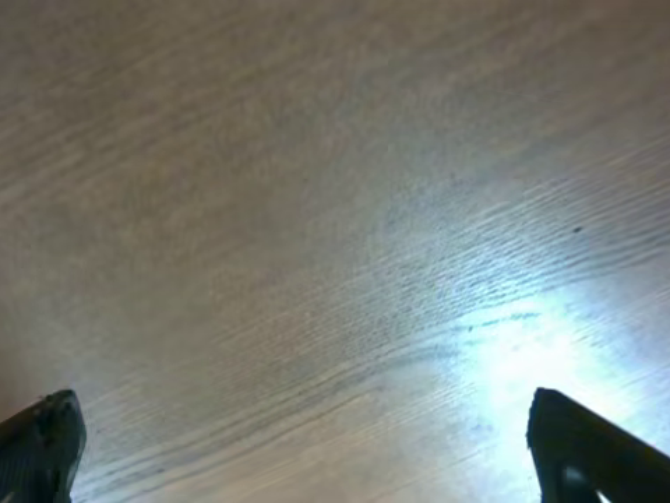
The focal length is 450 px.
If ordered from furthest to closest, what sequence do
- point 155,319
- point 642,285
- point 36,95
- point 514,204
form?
point 642,285 → point 514,204 → point 155,319 → point 36,95

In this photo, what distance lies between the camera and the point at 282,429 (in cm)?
25.4

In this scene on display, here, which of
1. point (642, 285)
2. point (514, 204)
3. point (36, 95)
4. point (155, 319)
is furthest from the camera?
point (642, 285)

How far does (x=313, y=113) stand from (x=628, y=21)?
0.156 metres

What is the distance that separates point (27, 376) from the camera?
8.47 inches

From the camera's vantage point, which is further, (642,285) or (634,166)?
(642,285)

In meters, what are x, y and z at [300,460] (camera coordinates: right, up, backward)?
(-0.020, -0.121, -0.262)

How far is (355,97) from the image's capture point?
208 mm

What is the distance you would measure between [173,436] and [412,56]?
0.752 feet

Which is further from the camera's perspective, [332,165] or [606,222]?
[606,222]

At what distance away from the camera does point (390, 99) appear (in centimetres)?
21.2

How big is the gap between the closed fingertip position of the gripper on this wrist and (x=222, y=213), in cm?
13.6

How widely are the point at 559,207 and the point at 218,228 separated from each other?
175mm

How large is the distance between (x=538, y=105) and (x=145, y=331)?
22.3cm

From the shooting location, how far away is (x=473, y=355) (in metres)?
0.264

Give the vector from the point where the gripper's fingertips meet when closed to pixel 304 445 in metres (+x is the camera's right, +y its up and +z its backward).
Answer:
(-0.009, -0.077, -0.165)

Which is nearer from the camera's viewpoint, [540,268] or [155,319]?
[155,319]

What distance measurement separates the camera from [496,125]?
0.226 meters

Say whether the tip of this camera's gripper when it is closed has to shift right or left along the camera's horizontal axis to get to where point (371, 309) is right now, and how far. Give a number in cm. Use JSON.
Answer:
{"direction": "right", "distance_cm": 2.8}

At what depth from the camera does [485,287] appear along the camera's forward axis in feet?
0.826

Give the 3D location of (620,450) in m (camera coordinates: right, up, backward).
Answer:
(0.044, -0.031, -0.074)

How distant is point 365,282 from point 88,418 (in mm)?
163

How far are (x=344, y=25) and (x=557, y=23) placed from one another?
10.1cm

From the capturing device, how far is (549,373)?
27.8 centimetres

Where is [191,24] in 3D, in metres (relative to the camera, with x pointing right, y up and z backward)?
(-0.061, 0.096, -0.186)

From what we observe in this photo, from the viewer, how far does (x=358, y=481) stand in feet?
0.903

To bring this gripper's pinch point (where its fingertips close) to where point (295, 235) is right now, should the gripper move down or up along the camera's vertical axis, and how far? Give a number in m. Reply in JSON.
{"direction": "up", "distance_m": 0.042}
